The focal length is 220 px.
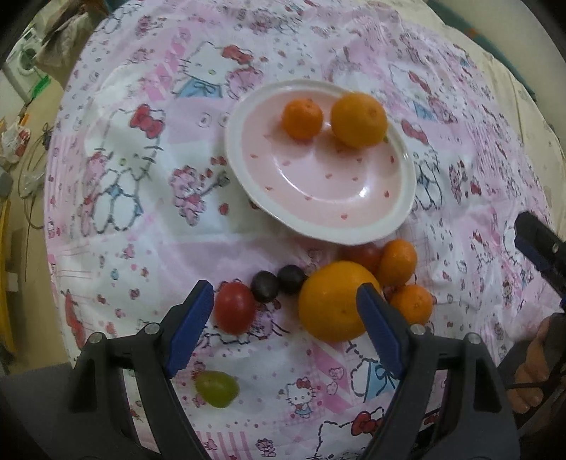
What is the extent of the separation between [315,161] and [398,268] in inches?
5.07

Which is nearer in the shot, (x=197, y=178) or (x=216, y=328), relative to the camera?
(x=216, y=328)

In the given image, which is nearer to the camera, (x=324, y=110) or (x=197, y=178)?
(x=197, y=178)

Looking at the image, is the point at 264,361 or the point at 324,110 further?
the point at 324,110

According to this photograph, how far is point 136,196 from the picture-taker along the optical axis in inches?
6.15

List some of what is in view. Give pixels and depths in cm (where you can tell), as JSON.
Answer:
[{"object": "green grape", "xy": [217, 389], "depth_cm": 11.6}, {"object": "bigger orange", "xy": [359, 120], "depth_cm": 18.3}, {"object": "washing machine", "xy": [25, 57]}]

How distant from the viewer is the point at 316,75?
0.23 m

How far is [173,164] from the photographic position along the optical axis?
16.8 centimetres

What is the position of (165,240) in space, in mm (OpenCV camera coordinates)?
(-95, 11, 155)

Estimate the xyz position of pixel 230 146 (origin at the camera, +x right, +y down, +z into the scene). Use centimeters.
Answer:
(-4.5, -6.7, 17.0)

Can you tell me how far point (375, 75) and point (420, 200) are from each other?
0.731 ft

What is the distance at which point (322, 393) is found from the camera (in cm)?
14.2

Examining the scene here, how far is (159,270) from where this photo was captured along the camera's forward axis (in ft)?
0.47

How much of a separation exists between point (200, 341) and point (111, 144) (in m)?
0.20

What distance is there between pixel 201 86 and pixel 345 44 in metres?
0.24

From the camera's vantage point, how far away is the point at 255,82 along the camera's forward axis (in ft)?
0.70

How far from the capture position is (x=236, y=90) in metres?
0.21

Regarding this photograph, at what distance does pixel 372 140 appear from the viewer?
0.20 m
